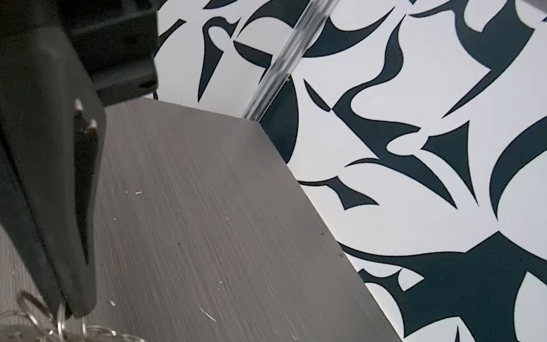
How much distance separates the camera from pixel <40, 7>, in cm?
8.8 cm
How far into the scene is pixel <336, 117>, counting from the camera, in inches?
31.2 in
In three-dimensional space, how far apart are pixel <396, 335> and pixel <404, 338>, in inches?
1.6 in
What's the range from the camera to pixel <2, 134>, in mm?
86 mm
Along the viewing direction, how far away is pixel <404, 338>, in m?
0.639 m
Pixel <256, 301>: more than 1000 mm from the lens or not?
no
